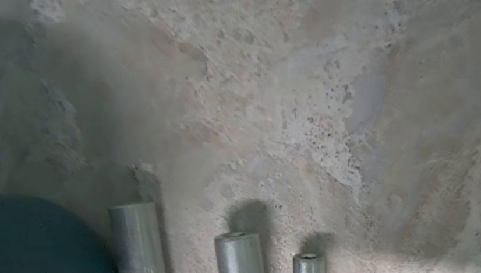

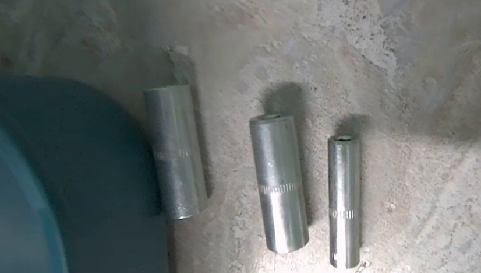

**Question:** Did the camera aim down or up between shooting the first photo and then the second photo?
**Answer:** Down

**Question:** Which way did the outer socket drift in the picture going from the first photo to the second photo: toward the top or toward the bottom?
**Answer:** Toward the top

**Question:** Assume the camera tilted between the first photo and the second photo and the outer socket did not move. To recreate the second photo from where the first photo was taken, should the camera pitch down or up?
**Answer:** Down

